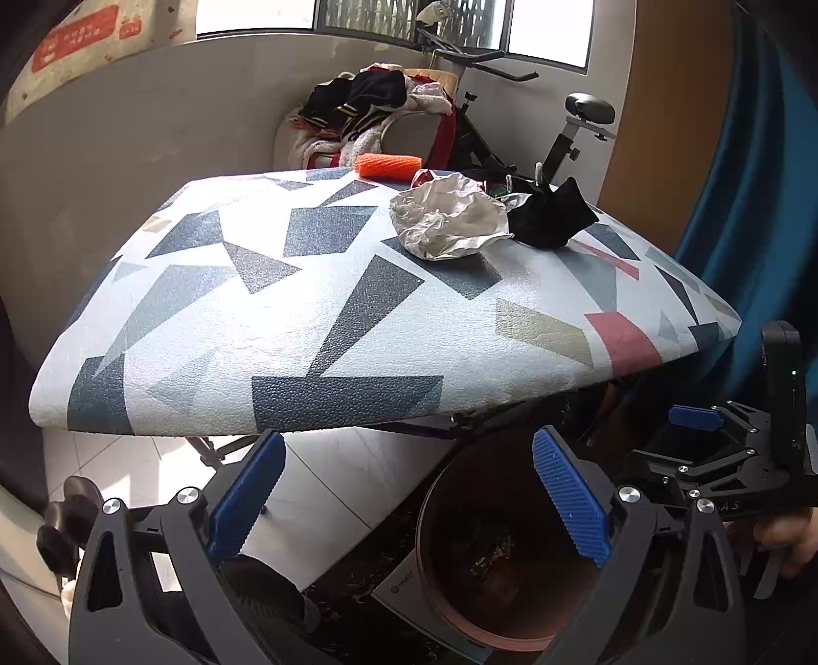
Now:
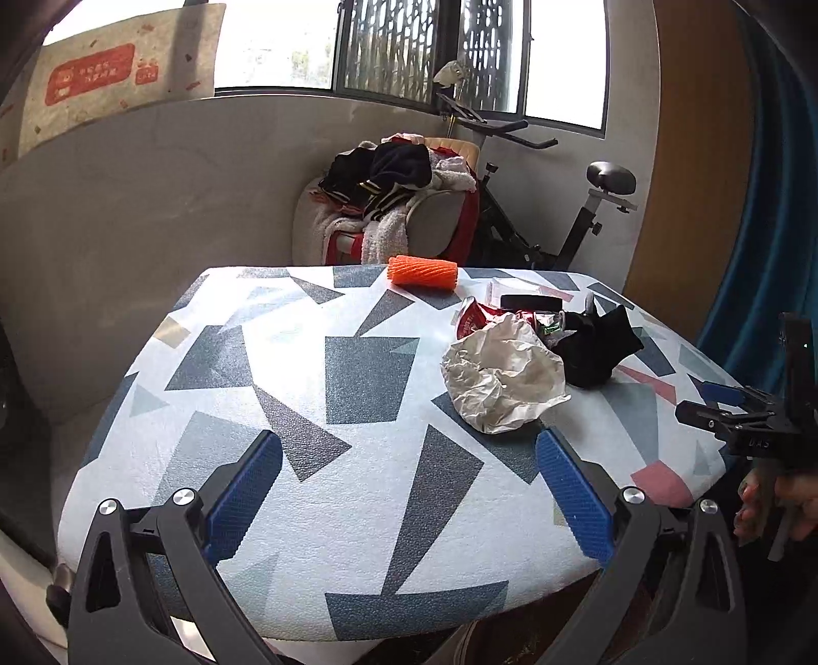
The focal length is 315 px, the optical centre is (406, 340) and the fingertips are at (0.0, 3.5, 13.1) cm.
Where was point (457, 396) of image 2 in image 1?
[402, 231]
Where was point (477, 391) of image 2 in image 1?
[421, 225]
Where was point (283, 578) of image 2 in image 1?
[217, 367]
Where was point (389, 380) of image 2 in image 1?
[344, 229]
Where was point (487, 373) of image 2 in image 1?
[432, 214]
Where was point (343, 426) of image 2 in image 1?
[297, 258]
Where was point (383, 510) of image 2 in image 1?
[321, 309]
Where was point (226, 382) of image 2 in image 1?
[199, 243]
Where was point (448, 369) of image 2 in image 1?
[394, 209]
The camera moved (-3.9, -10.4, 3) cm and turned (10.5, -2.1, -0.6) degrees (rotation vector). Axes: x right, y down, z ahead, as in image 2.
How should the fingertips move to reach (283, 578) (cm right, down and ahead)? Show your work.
In image 1: (217, 367)
Lens distortion: too large to triangulate
Depth ≈ 14.8 cm
Right of the camera ≈ -7.9 cm
Down from the camera ≈ 15.3 cm
From the fingertips = (right, down, depth) - fingertips = (-7.9, 15.3, 14.8) - (0.0, 3.5, 13.1) = (-7.9, 11.8, 1.7) cm
Between the fingers? no
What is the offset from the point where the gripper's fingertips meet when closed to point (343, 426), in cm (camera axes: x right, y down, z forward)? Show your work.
In image 1: (297, 258)
Lens distortion: too large to triangulate
Depth ≈ 27.0 cm
Right of the camera ≈ -5.6 cm
Down from the camera ≈ 7.7 cm
From the fingertips = (right, down, depth) - fingertips = (-5.6, 7.7, 27.0) - (0.0, 3.5, 13.1) = (-5.6, 4.2, 13.9) cm
Between the fingers? no
